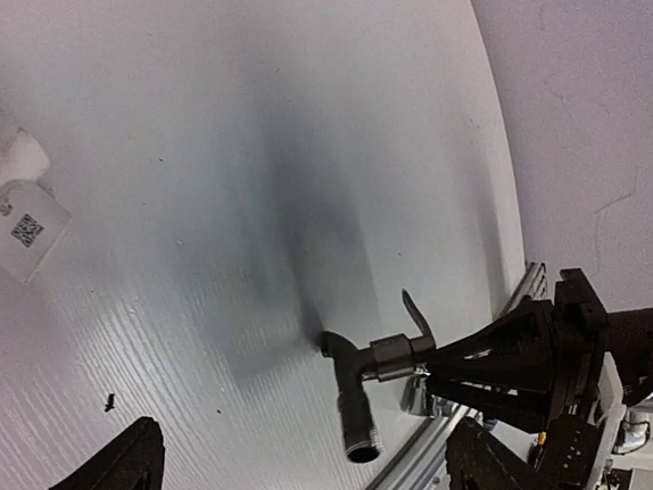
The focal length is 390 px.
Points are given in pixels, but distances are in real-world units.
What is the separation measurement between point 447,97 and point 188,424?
1.447 feet

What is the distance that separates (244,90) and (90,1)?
0.113 metres

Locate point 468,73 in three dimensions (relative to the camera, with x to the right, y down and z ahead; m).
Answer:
(0.206, -0.246, 0.497)

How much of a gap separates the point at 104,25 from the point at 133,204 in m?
0.103

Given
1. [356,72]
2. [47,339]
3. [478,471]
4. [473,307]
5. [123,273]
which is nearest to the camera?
[478,471]

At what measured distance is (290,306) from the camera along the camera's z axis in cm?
26.1

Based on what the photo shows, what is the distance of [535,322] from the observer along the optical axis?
8.31 inches

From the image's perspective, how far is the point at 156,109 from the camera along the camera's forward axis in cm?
19.1

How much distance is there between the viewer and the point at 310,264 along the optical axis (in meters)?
0.274

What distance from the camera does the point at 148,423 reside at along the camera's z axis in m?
0.086

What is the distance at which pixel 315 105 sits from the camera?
27.9 cm

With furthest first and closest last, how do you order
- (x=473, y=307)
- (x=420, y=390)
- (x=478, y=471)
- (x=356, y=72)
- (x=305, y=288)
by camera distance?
(x=473, y=307) → (x=420, y=390) → (x=356, y=72) → (x=305, y=288) → (x=478, y=471)

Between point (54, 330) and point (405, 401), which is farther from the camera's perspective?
point (405, 401)

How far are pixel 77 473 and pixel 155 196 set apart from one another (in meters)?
0.159

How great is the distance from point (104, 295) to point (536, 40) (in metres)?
0.693

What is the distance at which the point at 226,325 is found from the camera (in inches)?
8.84

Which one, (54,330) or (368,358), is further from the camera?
(368,358)

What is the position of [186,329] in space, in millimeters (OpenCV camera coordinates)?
(-79, 48, 205)

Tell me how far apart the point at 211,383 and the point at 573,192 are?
2.143ft

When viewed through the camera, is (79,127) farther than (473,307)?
No

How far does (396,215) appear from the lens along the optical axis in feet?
1.150

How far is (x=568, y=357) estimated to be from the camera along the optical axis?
169mm

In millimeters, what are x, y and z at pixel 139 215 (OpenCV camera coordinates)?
(-98, -15, 186)
